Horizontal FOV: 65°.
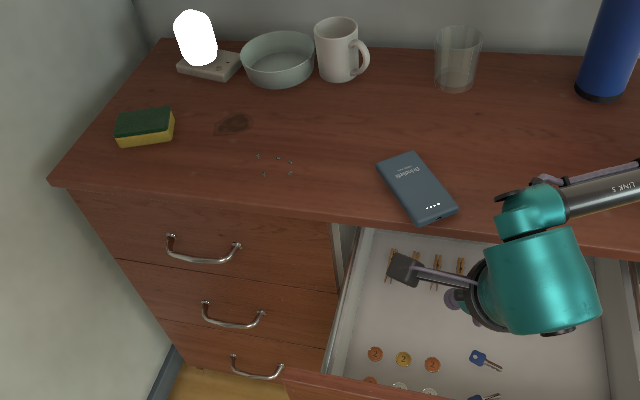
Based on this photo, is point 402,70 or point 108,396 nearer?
point 402,70

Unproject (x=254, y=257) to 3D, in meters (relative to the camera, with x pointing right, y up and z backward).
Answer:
(-0.117, -0.103, -0.902)

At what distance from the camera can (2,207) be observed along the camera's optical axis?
0.845 metres

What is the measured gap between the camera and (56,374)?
101.7 centimetres

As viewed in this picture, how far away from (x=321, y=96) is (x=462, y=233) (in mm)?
384

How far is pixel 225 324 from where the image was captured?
1044 millimetres

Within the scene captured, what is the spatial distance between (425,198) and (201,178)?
1.170ft

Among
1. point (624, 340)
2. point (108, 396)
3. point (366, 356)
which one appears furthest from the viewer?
point (108, 396)

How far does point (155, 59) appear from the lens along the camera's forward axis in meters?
1.073

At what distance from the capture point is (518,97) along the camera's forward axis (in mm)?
871

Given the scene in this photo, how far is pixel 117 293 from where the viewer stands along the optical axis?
3.885 ft

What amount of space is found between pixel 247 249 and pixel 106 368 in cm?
56.1

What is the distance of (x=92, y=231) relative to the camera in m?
1.073

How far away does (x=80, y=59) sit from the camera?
0.981 metres

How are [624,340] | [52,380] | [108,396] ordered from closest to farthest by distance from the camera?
[624,340] → [52,380] → [108,396]

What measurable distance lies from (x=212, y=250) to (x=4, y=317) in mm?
372

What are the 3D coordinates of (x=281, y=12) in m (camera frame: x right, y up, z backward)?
(-0.080, 0.388, -1.043)

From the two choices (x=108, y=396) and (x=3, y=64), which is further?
(x=108, y=396)

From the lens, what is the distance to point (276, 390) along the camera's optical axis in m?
1.424

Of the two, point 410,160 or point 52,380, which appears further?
point 52,380

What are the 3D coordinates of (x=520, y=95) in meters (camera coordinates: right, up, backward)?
(0.348, 0.181, -0.874)

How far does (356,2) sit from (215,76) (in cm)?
31.2

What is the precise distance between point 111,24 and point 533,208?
974mm
